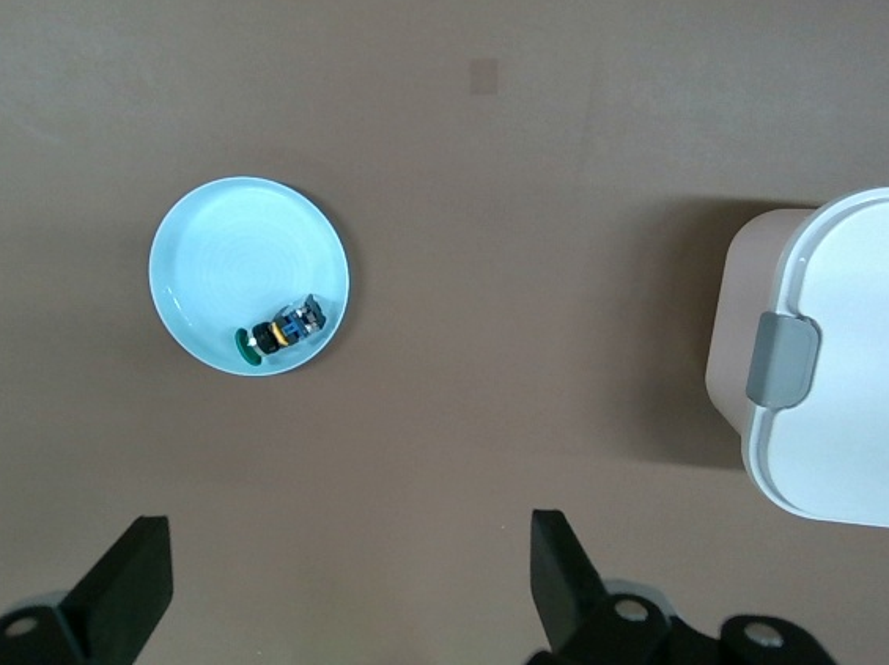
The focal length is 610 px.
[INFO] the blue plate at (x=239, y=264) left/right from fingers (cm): left by 13.3
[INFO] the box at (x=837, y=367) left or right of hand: right
